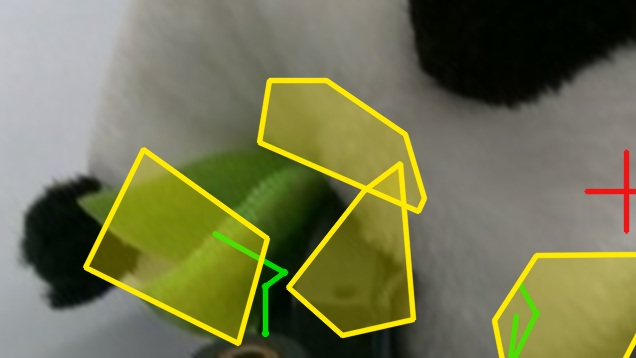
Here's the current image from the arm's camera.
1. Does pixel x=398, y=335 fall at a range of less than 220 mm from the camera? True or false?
True.
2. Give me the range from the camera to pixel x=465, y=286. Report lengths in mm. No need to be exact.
83
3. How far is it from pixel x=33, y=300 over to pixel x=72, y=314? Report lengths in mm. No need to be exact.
9
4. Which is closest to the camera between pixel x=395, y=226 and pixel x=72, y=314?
pixel x=395, y=226
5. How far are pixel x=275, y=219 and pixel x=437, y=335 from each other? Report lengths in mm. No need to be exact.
25
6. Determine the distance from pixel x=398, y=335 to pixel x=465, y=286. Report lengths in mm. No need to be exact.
11
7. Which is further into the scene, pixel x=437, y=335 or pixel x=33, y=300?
pixel x=33, y=300
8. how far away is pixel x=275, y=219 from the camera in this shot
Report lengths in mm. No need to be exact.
96
